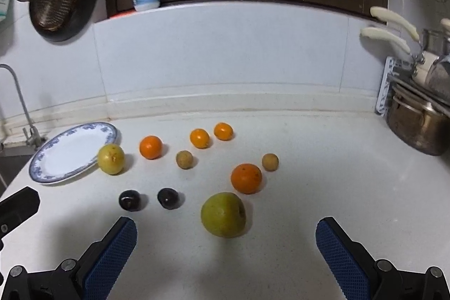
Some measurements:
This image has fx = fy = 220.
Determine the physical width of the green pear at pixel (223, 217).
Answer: 4.6 cm
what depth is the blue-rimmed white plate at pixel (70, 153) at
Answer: 36.7 cm
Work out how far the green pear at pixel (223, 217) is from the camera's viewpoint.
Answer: 20.6 cm
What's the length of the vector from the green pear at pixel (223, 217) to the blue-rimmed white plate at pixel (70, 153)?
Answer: 36.1 cm
